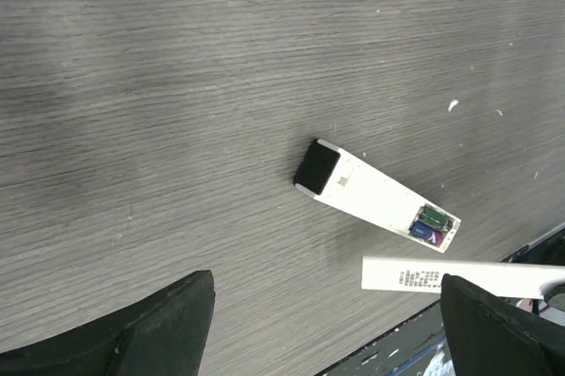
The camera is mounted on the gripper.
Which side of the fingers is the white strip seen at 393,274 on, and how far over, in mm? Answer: right 41 millimeters
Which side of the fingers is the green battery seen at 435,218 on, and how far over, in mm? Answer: right 76 millimeters
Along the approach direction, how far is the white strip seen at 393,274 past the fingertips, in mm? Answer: approximately 61 millimeters
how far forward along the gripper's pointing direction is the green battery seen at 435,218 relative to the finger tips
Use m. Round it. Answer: approximately 0.11 meters
